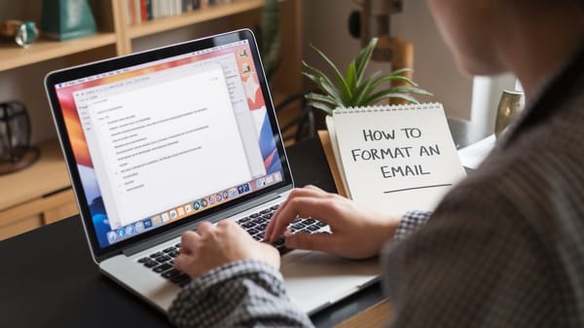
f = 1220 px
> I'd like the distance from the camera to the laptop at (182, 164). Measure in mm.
1512 millimetres
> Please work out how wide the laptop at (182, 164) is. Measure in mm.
315 millimetres
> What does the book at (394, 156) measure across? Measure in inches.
5.7 inches
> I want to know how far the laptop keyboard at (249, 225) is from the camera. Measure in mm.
1521 millimetres
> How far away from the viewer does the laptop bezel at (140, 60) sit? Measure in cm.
148.6 centimetres
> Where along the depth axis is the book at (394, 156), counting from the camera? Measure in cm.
162.9 centimetres
